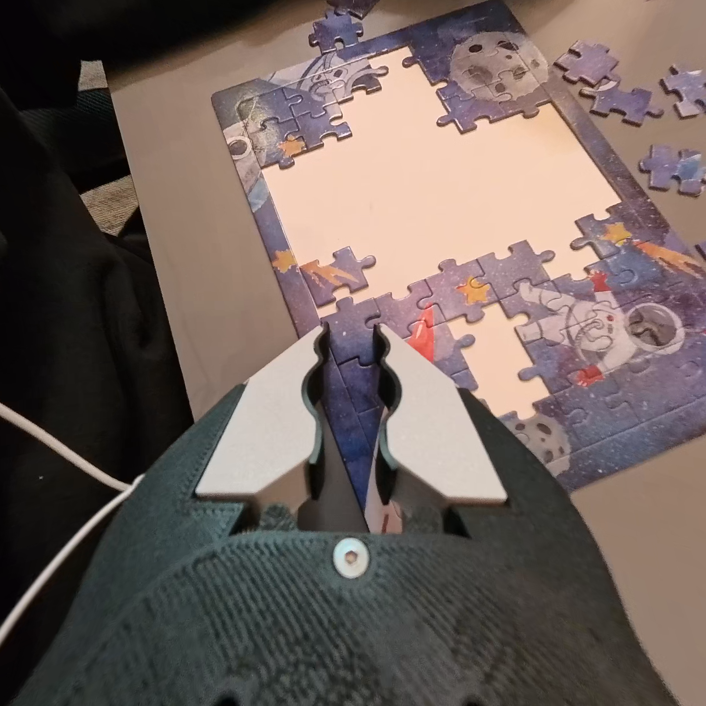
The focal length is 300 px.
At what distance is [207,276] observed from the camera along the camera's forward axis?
172mm

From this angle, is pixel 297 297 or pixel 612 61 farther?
pixel 612 61

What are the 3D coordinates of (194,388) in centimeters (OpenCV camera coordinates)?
(-8.4, 1.9, 15.8)

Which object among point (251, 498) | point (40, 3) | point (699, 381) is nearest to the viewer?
point (251, 498)

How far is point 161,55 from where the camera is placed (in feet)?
0.698

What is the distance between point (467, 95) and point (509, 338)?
164mm

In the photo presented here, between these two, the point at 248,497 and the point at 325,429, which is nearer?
the point at 248,497

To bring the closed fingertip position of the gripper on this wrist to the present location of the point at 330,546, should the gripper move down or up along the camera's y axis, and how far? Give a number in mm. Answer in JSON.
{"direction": "down", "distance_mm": 48}

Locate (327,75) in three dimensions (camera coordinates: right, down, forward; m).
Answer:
(-0.017, -0.189, 0.202)

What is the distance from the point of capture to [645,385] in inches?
5.86

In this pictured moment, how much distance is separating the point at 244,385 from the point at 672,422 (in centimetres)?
19.8

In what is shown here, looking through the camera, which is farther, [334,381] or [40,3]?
[40,3]

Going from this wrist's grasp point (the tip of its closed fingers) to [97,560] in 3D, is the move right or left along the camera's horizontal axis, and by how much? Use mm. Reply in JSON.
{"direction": "left", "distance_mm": 46}

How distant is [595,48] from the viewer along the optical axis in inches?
7.82

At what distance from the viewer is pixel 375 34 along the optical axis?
20.9 cm

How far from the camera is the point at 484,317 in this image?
0.161 meters

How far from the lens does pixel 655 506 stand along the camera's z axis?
137mm

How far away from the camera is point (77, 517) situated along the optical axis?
123 millimetres

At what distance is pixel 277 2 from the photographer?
0.721 ft

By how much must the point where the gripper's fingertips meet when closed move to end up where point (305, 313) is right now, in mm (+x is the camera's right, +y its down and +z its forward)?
(-26, -8, 12)

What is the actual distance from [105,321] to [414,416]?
0.569 feet

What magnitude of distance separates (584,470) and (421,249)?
139 mm

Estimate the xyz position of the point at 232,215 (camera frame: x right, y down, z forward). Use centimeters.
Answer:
(-7.3, -8.4, 18.1)

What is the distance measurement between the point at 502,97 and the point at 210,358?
0.802 feet

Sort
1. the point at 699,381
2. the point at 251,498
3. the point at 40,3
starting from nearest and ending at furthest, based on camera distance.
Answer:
the point at 251,498 → the point at 699,381 → the point at 40,3

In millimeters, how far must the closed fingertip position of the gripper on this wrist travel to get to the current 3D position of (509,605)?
122

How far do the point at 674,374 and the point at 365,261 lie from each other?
0.168m
